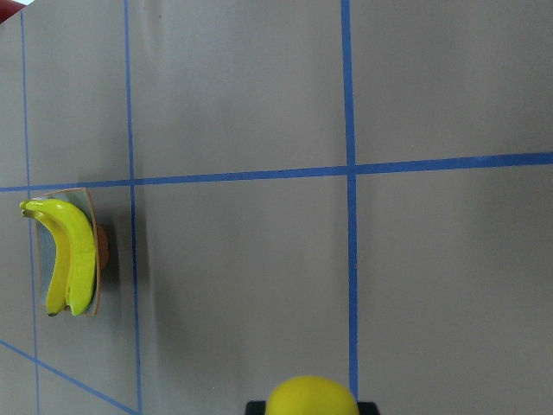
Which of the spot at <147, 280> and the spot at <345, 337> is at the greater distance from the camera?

The spot at <147, 280> is further.

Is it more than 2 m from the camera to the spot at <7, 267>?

No

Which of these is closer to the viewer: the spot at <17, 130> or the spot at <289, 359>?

I'd say the spot at <289, 359>.

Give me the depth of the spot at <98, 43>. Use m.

Around 0.708 m.

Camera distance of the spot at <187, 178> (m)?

0.583 m, roughly.

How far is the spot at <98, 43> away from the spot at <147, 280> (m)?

Just about 0.428 m.

